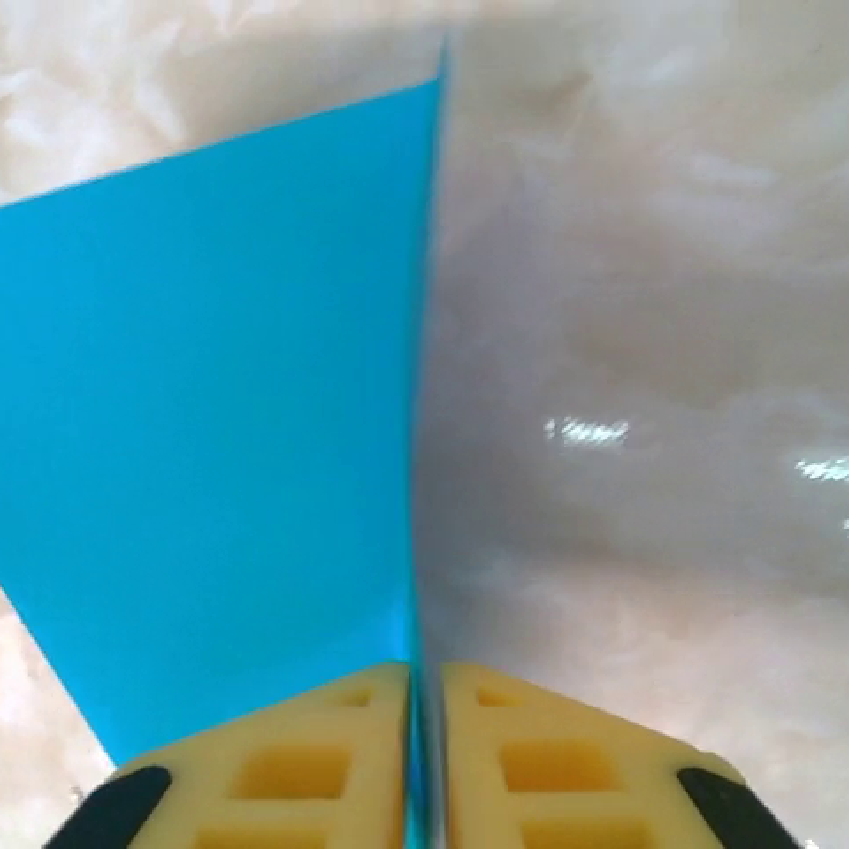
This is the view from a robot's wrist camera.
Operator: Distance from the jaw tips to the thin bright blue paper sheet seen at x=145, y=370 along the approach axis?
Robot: 0.07 metres.
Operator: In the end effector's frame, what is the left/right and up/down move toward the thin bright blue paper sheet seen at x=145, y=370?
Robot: Left: 0.06 metres, then up: 0.02 metres.
